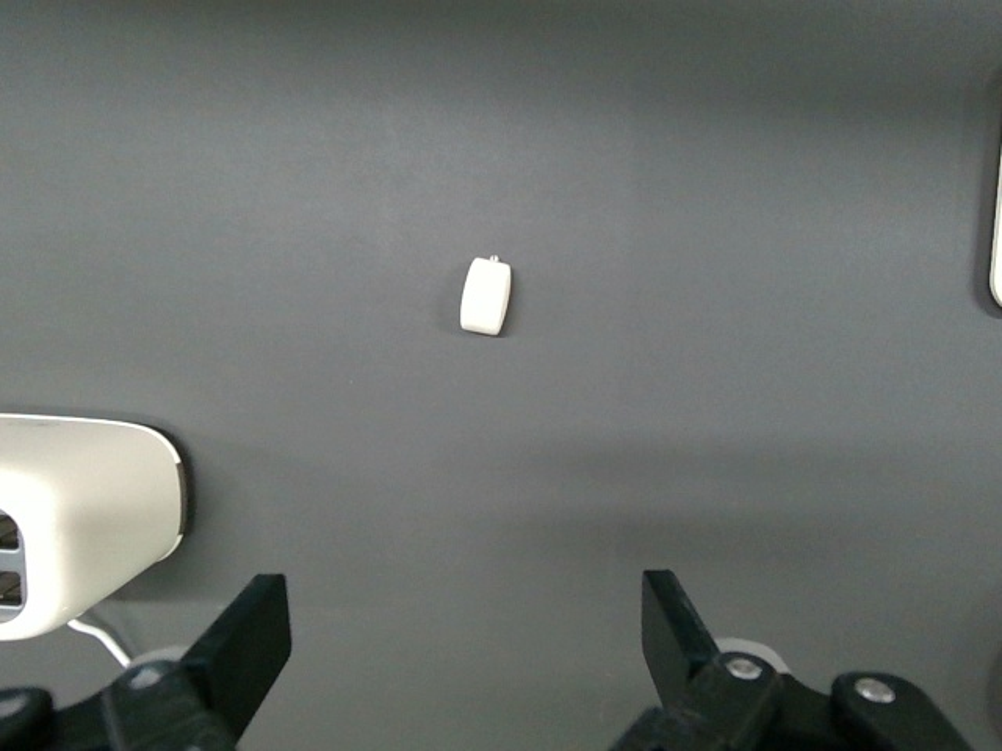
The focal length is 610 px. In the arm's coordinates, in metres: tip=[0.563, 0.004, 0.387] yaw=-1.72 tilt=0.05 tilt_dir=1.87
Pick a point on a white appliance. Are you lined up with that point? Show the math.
White appliance: pixel (79, 517)
Spot straight below the gripper: (513, 403)
Offset right in the picture ≈ -0.306 m
Offset up in the picture ≈ -0.056 m
Picture right, in the arm's axes = (cos(yaw), sin(yaw)) = (cos(-1.72), sin(-1.72)) = (-0.149, -0.989)
Picture up, in the arm's axes = (-sin(yaw), cos(yaw)) = (0.989, -0.149)
Move = offset right × picture right + offset up × picture up = -0.306 × (-0.149, -0.989) + (-0.056) × (0.989, -0.149) = (-0.010, 0.311) m
Goal = tip + move = (0.563, 0.004) + (-0.010, 0.311) = (0.553, 0.315) m
Distance to move = √((-0.010)² + 0.311²) = 0.311 m
Lined up (within 0.02 m)? 0.311 ≥ 0.02, so no
